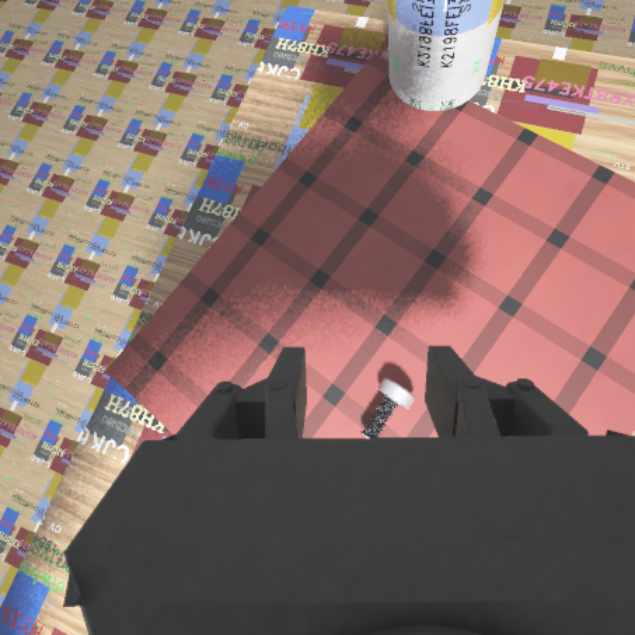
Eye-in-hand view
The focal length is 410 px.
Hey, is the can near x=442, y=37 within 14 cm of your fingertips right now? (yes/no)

no

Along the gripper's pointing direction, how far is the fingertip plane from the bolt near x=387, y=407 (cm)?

8.1

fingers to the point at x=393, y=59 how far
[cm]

25.0

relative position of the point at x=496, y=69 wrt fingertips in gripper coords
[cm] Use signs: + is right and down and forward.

[11.4, -14.5, 22.9]

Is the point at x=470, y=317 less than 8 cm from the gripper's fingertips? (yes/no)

no

